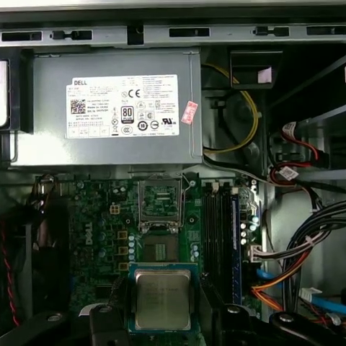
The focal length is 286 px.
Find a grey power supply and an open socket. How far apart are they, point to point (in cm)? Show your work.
Grey power supply: at (112, 108), depth ~ 19.7 cm
Open socket: at (161, 248), depth ~ 33.4 cm
Difference in the image plane ~ 13.8 cm
Depth difference = 33.4 - 19.7 = 13.7 cm
Total distance = sqrt(difference in the image plane**2 + depth difference**2) = sqrt(13.8**2 + 13.7**2) = 19.4 cm
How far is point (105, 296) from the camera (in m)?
0.333
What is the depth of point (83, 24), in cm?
18.7
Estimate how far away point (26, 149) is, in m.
0.197
